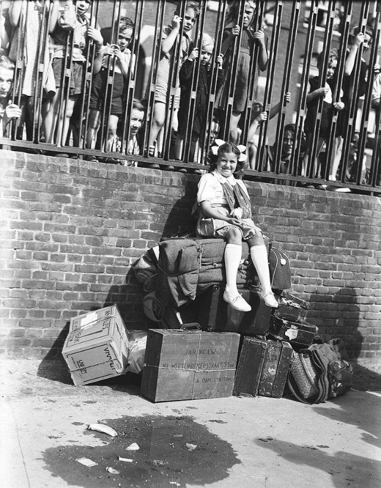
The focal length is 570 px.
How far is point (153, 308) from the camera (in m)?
5.84
